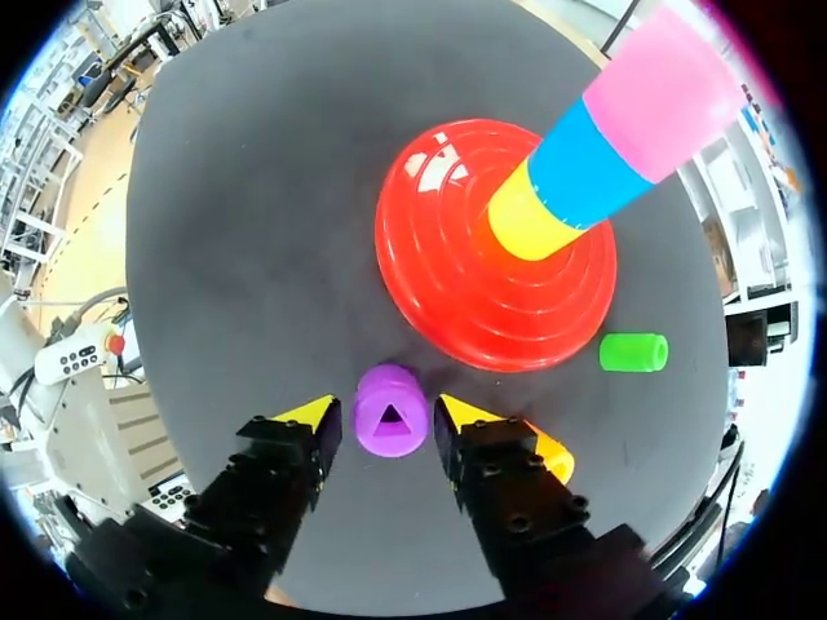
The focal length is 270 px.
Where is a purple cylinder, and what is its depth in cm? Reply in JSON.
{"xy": [392, 406], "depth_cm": 10.0}
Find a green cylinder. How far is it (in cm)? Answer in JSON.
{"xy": [624, 351], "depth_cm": 13.5}
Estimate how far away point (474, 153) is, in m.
0.143
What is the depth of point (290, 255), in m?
0.156
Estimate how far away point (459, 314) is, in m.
0.132
